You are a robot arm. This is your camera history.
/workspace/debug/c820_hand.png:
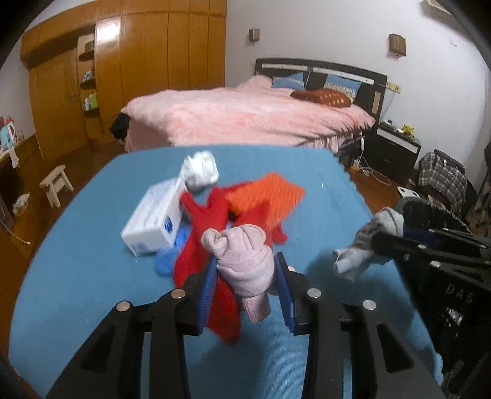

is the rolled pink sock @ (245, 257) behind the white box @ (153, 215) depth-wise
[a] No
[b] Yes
a
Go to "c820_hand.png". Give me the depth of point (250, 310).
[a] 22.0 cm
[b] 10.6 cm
b
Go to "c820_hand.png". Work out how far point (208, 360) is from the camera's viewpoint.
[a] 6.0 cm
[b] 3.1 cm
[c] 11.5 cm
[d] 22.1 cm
c
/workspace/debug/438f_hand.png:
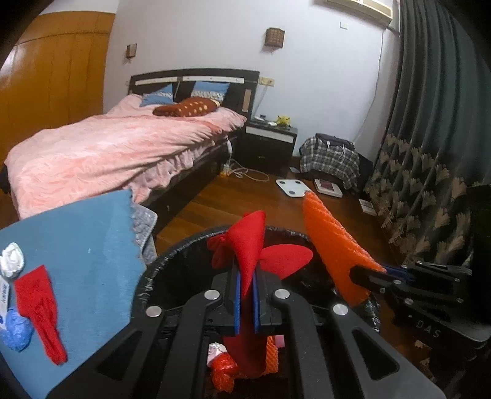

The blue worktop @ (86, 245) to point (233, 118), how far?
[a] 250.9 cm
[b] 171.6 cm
b
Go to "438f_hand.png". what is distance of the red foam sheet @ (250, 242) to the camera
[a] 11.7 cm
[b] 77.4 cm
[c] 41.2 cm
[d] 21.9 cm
a
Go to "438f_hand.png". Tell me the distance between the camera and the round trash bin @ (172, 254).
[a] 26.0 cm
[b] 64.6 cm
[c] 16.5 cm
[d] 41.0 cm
a
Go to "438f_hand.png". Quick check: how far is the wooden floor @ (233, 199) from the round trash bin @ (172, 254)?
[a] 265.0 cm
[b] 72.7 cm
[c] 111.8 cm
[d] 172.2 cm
c
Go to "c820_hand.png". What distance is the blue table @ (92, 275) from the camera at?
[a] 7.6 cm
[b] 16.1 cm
b
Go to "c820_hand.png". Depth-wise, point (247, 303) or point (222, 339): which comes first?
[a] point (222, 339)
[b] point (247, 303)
b
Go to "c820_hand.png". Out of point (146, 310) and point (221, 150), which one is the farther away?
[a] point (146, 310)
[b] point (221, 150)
b
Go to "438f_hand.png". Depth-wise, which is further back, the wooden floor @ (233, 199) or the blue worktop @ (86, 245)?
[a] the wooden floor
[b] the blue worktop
a
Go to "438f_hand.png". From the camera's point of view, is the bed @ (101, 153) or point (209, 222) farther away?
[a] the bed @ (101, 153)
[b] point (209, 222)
b
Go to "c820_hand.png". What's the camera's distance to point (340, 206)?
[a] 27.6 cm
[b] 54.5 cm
a
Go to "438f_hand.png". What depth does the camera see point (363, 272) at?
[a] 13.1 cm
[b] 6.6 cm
a
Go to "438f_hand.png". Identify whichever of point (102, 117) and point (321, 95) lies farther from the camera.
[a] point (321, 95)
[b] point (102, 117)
a
